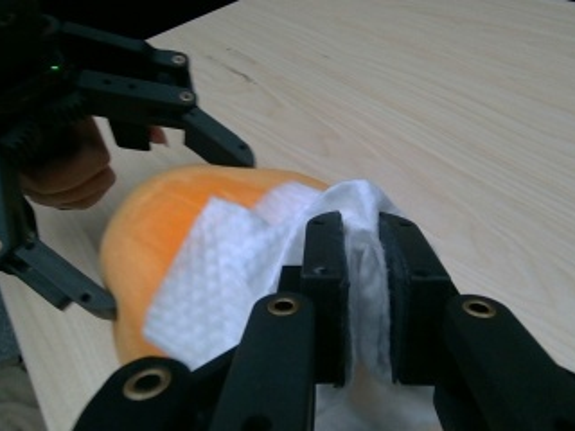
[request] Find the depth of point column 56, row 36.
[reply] 0.176 meters
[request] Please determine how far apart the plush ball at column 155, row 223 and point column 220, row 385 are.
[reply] 0.070 meters
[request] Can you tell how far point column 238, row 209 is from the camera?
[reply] 0.119 meters
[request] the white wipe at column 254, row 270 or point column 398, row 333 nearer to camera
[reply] point column 398, row 333
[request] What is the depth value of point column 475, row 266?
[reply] 0.220 meters
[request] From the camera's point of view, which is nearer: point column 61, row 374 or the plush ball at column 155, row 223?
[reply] the plush ball at column 155, row 223
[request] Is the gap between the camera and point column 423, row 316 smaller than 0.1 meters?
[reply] yes
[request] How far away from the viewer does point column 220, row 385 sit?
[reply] 0.063 meters
